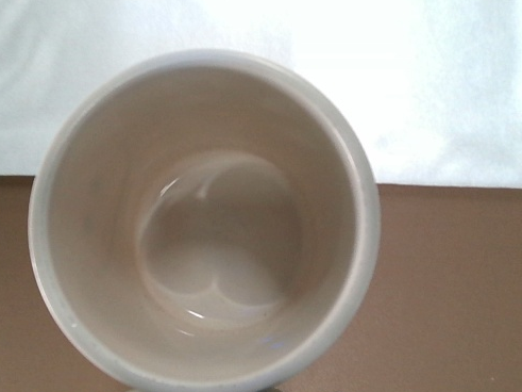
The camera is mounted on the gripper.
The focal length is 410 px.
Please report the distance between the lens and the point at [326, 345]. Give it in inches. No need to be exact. Approximately 4 in
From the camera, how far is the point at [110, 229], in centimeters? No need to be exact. Approximately 15 cm
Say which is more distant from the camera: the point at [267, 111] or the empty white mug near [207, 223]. The empty white mug near [207, 223]
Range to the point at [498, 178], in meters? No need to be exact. Approximately 0.23 m
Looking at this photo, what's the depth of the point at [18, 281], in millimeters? Approximately 221 mm
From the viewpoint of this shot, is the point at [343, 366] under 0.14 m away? Nope
